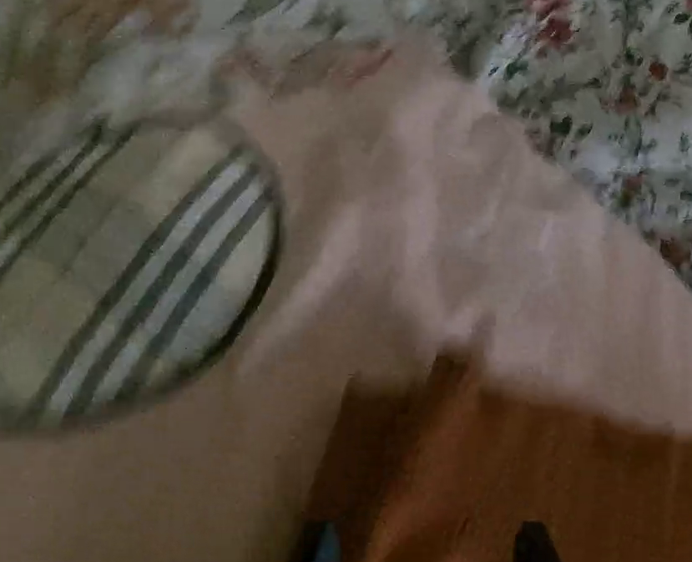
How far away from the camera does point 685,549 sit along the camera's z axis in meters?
0.179

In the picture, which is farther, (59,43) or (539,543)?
(59,43)

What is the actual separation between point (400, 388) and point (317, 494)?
5.3 cm

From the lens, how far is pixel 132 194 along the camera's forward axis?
198 millimetres

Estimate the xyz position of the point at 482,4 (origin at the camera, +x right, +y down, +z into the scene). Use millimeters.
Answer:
(79, -187, 297)

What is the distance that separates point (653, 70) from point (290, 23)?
210mm

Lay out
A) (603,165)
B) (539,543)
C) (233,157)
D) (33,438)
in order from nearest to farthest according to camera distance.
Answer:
(539,543) < (33,438) < (233,157) < (603,165)

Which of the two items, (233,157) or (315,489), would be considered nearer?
(315,489)

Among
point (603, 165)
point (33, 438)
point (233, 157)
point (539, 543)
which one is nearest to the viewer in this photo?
point (539, 543)

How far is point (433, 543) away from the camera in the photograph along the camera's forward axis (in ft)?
0.496

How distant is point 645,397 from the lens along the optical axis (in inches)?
9.18

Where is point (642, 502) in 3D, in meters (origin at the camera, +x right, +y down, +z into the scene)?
(0.132, 0.095, 0.186)

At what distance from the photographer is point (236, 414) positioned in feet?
0.555

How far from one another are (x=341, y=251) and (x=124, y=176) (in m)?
0.099

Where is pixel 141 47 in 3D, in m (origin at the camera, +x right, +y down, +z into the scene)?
(-0.102, -0.119, 0.221)

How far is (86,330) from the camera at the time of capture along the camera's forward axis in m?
0.167

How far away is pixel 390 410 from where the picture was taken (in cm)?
18.5

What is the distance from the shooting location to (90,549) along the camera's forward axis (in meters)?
0.130

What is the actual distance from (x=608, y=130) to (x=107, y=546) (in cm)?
33.8

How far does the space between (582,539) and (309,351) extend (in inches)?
5.23

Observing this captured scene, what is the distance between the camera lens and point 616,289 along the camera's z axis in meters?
0.266

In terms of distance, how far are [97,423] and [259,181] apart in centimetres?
11.6

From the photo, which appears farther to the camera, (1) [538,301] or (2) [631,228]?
(2) [631,228]
